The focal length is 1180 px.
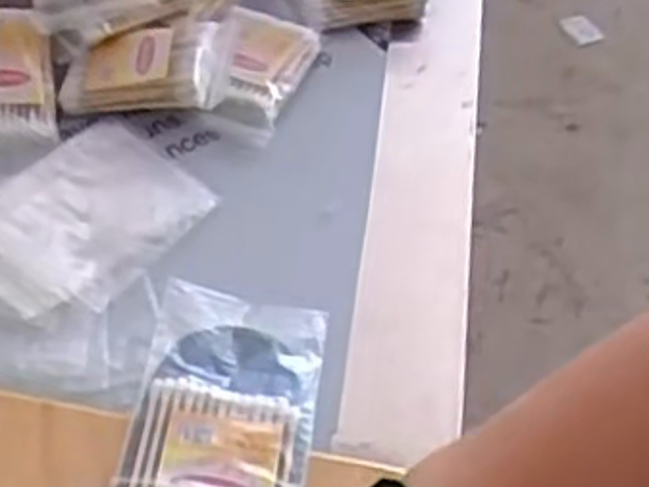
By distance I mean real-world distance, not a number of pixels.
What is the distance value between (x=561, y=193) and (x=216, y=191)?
762 mm

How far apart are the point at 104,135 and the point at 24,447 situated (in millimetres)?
203

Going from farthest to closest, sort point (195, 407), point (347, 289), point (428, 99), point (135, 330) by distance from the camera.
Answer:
point (428, 99) → point (347, 289) → point (135, 330) → point (195, 407)

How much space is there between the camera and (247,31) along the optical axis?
24.78 inches

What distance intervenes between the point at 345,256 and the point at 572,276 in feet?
2.19

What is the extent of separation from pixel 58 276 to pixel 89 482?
132 millimetres

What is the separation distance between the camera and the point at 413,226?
575 millimetres

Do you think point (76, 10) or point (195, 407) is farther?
point (76, 10)

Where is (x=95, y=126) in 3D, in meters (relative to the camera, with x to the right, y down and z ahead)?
(-0.113, -0.058, 0.574)

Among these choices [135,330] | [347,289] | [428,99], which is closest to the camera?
[135,330]

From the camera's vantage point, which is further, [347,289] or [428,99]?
[428,99]

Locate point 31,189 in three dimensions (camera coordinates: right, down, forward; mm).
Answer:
(-138, -25, 546)

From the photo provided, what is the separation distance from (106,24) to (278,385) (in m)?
0.25

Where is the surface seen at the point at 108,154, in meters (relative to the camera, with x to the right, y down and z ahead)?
(-0.104, -0.043, 0.563)

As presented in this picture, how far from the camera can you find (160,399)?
0.43 meters

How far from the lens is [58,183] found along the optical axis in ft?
1.81

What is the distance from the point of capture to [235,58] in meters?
0.62

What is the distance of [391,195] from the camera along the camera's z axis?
58.7 cm

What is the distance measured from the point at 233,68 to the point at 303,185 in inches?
3.07

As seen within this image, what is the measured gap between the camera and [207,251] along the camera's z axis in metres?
0.55

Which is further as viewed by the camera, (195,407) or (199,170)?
(199,170)

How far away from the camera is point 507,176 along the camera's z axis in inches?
49.79

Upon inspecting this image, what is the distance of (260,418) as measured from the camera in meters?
0.42
